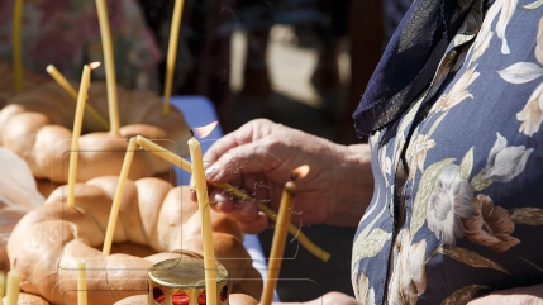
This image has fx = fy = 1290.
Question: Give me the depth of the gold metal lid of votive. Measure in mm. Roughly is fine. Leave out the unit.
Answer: 880

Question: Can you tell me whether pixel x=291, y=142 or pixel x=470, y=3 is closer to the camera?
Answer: pixel x=470, y=3

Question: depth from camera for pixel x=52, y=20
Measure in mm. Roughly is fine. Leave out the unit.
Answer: 1676

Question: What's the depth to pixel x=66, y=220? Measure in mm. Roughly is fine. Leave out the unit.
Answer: 1084

